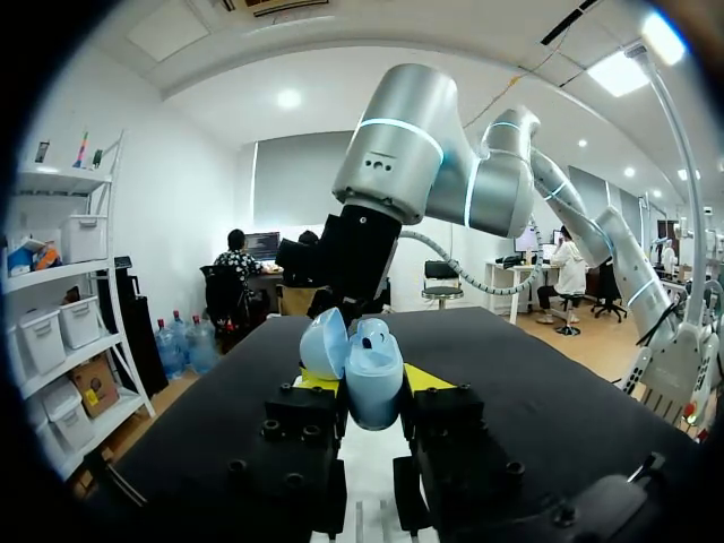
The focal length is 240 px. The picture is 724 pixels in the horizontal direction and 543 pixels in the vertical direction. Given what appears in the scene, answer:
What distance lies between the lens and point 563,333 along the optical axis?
1803mm

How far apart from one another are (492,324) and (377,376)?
1.860 ft

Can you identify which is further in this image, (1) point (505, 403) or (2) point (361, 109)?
(2) point (361, 109)

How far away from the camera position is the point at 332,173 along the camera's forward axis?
8.912 ft

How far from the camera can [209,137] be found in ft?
6.486

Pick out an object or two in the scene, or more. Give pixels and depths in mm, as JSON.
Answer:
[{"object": "pale blue earbud case", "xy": [375, 379], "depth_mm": 89}]

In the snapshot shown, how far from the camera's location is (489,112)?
1999mm

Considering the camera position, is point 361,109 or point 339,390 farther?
point 361,109

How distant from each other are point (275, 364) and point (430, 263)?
74.16 inches

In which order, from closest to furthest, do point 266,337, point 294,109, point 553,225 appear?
point 266,337 < point 294,109 < point 553,225

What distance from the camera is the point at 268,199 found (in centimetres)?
272.2

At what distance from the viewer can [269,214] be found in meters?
2.743

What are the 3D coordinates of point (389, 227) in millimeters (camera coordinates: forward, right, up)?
(208, 14, 43)

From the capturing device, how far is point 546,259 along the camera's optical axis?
2.369 metres

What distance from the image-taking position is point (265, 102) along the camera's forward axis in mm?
1774

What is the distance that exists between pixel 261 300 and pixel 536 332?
2750mm

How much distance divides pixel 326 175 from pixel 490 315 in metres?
2.650

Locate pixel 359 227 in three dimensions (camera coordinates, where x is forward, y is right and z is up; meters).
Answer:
(0.206, -0.012, 0.042)
